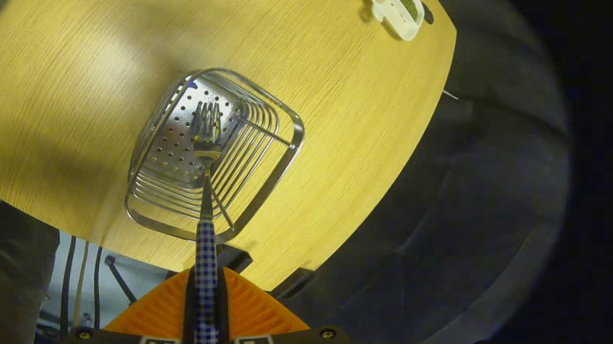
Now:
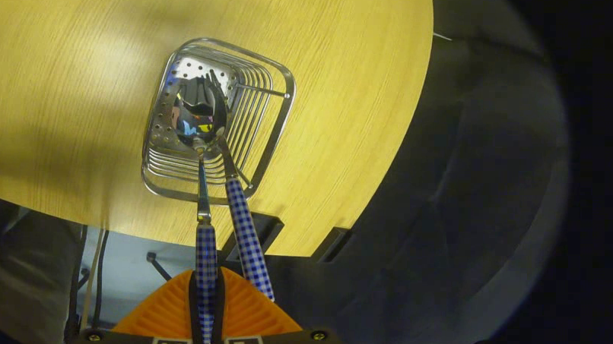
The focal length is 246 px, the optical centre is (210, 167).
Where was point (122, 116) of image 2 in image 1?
[113, 127]
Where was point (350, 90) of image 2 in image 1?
[347, 139]
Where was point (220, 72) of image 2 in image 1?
[225, 101]
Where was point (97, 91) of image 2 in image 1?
[94, 95]
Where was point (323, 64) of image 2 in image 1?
[329, 109]
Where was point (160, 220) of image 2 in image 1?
[130, 237]
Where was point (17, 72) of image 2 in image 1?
[19, 56]
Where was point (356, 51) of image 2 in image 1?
[364, 100]
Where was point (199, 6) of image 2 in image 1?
[223, 26]
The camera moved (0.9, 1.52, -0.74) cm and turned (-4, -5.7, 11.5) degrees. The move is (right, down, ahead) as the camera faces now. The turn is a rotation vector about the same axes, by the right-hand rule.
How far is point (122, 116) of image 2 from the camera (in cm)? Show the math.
In image 1: (113, 127)
Lens distortion: too large to triangulate
Depth by eye ≈ 21.1 cm
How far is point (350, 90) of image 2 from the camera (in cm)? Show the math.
In image 1: (347, 139)
Lens distortion: too large to triangulate
Depth by eye ≈ 24.6 cm
